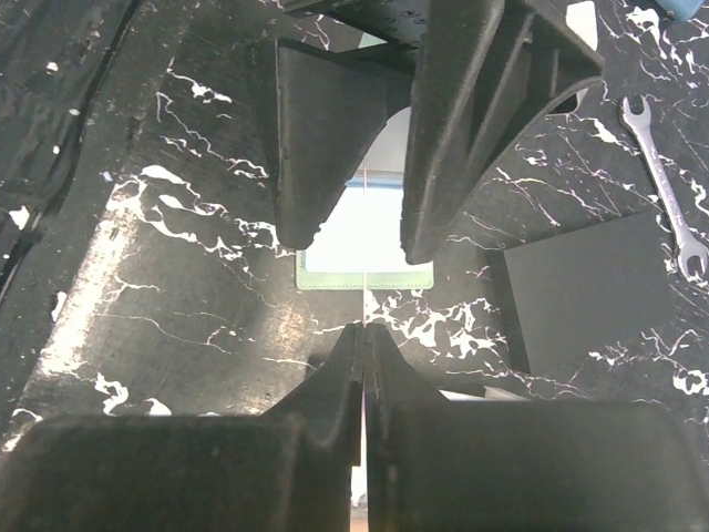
Is the spot at column 368, row 137 nearer the camera than the spot at column 615, row 220 is?
[1] No
[2] Yes
[2] Yes
Is the spot at column 240, row 123 nearer the camera than the spot at column 422, row 100 is?
[1] No
[2] Yes
[1] No
The spot at column 564, row 236 is how far from the camera?
[1] 14.9 in
[2] 22.3 in
[1] 14.9 in
